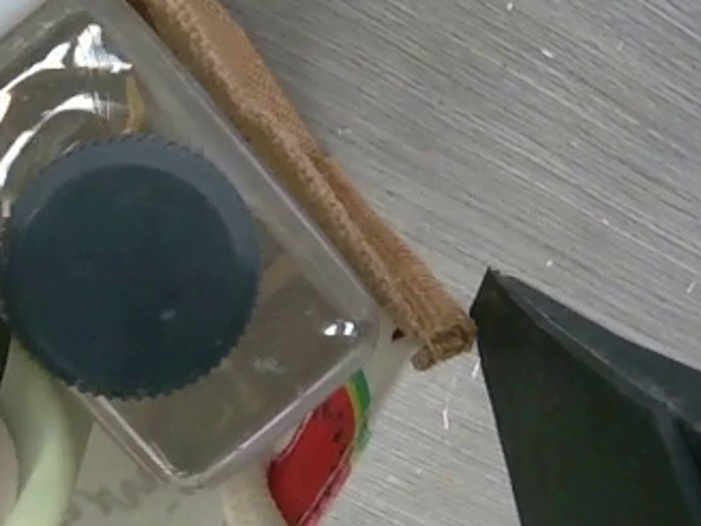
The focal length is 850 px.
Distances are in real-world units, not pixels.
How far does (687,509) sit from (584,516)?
27 mm

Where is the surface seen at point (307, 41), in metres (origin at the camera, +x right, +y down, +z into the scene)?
(-0.015, -0.075, 0.282)

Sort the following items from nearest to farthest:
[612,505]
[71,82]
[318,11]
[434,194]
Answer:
[612,505] → [71,82] → [318,11] → [434,194]

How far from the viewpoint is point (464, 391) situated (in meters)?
0.321

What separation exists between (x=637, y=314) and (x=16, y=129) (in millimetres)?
261

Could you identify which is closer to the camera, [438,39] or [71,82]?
[71,82]

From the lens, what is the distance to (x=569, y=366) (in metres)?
0.110

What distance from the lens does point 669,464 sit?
0.085 m

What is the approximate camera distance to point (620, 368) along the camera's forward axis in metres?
0.103

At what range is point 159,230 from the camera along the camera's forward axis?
0.356 feet

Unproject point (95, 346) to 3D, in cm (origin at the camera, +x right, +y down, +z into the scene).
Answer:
(-3.3, 1.1, 10.9)

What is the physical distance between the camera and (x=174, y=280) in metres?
0.110

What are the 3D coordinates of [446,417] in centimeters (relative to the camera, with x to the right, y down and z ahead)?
(3.5, 5.6, 32.2)

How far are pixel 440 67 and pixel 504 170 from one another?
44 mm

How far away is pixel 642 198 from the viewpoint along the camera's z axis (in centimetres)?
31.8

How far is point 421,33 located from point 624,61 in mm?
74

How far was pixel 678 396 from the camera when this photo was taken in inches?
3.74

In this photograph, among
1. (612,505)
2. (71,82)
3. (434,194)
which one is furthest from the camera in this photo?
(434,194)

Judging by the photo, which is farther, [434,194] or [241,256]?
[434,194]

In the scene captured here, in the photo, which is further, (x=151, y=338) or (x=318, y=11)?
(x=318, y=11)

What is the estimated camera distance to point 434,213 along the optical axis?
304 millimetres

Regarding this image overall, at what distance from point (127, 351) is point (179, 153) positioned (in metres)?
0.027

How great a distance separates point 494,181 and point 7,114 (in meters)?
0.211
